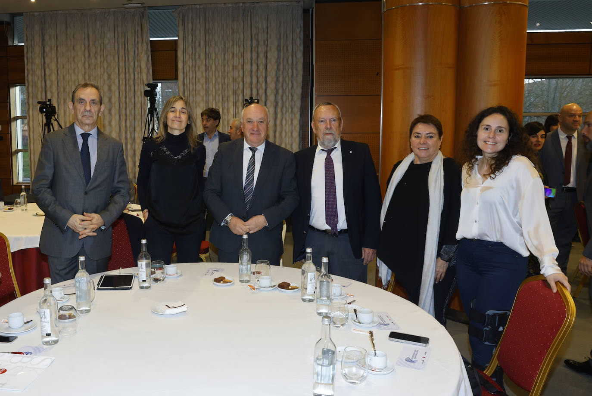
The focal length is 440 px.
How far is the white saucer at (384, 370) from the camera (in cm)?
141.4
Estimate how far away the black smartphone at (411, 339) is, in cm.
164.9
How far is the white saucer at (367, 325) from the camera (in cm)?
179.2
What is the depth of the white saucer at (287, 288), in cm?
222.1
